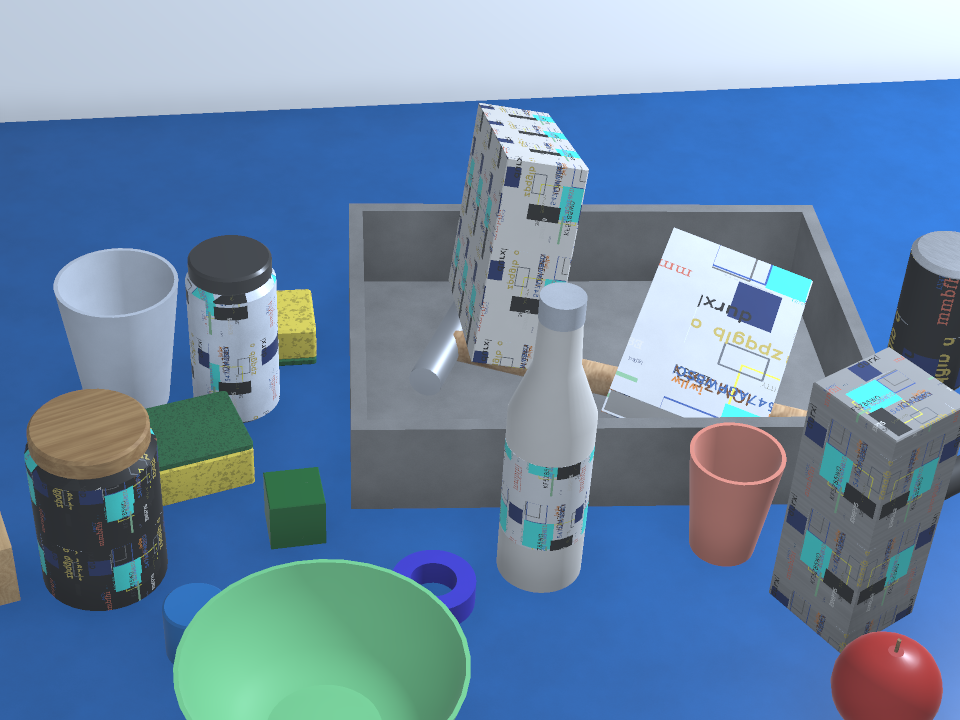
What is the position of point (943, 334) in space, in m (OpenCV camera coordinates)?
(0.366, -0.020, 1.315)

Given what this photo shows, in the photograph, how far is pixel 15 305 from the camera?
1.397 m

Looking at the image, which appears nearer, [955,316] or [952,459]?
[952,459]

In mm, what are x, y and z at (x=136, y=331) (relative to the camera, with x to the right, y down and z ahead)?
(-252, -21, 1221)

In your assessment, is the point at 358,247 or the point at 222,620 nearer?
the point at 222,620

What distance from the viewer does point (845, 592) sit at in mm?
1097

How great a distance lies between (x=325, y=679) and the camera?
3.538ft

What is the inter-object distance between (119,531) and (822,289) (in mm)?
617

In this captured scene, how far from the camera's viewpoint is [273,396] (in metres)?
1.288

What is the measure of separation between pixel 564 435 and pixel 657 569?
163mm

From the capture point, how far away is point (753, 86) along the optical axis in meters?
1.769

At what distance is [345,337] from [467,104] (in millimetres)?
421

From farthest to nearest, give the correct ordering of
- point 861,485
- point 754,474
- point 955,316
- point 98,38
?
1. point 98,38
2. point 955,316
3. point 754,474
4. point 861,485

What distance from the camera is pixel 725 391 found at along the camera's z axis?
4.158 ft

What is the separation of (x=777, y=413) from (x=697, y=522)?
0.507 ft

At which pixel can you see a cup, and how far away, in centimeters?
(124, 339), 122.3 centimeters

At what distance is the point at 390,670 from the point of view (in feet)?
3.527

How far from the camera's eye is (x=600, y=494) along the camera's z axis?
1224mm

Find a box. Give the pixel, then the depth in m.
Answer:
(513, 230), 1.187 m
